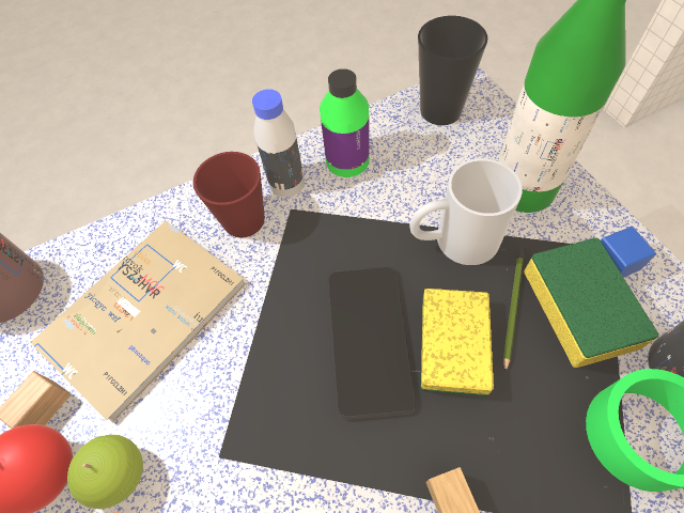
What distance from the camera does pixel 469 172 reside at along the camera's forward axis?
0.507 m

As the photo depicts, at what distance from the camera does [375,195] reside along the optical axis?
1.960 ft

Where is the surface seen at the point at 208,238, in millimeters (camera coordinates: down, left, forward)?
(-21, 157, 579)

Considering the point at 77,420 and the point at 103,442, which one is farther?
the point at 77,420

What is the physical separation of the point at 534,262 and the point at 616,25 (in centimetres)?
22.1

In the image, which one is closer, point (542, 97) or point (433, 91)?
point (542, 97)

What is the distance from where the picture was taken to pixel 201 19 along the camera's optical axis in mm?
2145

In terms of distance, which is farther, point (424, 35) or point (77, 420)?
point (424, 35)

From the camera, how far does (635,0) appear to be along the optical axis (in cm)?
204.7

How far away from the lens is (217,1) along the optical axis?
7.235 ft

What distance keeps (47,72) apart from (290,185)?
6.447 ft

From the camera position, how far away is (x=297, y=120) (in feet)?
5.940

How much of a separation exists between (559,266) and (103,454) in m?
0.455

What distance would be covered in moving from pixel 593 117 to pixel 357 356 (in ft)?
1.036

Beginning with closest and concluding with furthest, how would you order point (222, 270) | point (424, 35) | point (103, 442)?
1. point (103, 442)
2. point (222, 270)
3. point (424, 35)

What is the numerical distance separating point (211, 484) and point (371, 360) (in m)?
0.185

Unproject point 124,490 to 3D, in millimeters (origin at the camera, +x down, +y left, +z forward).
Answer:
(197, 184, 414)

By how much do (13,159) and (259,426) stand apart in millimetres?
1807

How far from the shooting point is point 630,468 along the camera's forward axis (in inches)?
15.75

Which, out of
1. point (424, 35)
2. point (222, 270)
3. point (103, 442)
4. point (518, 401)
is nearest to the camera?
point (103, 442)

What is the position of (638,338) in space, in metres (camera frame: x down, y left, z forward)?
(0.076, -0.274, 0.453)

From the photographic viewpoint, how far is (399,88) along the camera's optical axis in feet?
6.119

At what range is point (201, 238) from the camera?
580mm
